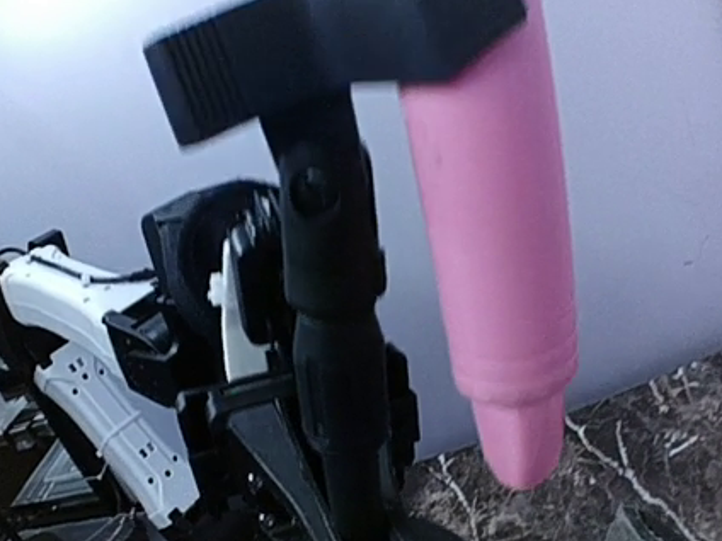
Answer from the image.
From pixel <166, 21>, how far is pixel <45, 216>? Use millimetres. About 280 mm.
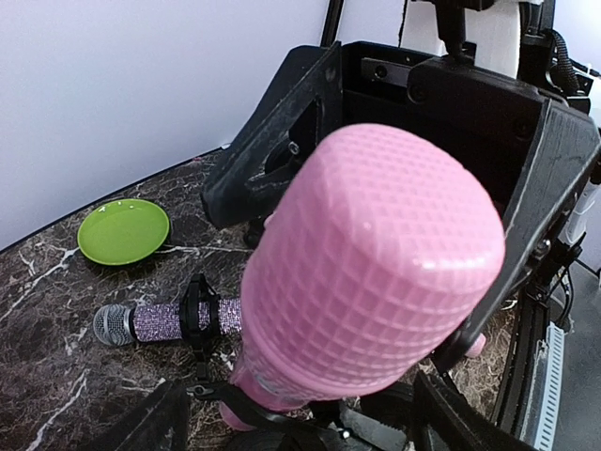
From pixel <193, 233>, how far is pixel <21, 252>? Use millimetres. About 301 mm.
